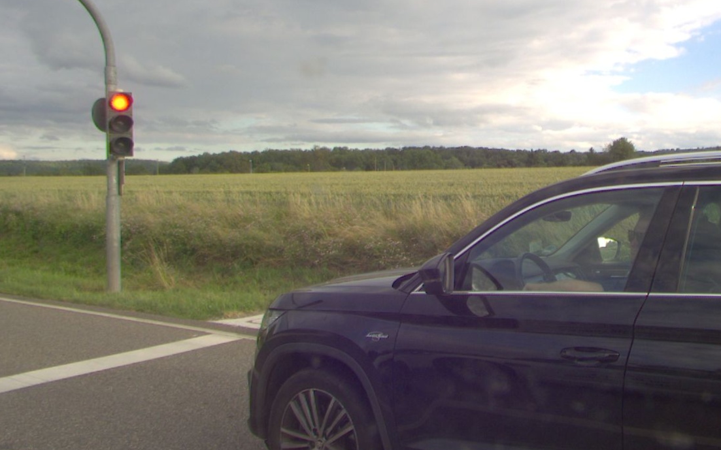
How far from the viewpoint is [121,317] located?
9229mm

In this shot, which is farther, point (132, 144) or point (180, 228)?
point (180, 228)

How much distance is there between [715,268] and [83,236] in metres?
19.7

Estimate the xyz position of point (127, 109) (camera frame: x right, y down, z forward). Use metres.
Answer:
(-4.05, -2.00, 12.19)

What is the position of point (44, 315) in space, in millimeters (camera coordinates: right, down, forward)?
(-4177, 1162, 9571)

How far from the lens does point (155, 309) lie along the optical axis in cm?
977

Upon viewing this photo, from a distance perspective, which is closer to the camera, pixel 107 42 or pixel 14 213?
pixel 107 42

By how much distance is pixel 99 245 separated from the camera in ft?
62.4

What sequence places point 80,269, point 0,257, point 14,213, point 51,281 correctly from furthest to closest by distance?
point 14,213 → point 0,257 → point 80,269 → point 51,281

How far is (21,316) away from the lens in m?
9.64

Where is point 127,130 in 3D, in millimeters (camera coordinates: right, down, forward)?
(-4038, -1645, 12199)

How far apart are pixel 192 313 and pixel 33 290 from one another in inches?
173

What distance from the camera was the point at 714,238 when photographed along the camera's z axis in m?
2.14

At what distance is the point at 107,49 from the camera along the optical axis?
40.3 ft

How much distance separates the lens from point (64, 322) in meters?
9.07

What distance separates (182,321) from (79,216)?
13516mm

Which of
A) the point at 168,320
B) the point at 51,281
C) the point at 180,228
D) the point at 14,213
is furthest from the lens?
the point at 14,213

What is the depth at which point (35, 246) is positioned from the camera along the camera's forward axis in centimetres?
2091

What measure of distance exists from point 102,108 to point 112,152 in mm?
843

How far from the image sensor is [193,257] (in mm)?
15714

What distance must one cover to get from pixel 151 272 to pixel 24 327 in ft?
23.3

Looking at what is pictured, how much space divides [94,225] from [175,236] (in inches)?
182

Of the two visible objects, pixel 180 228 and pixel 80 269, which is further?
pixel 180 228
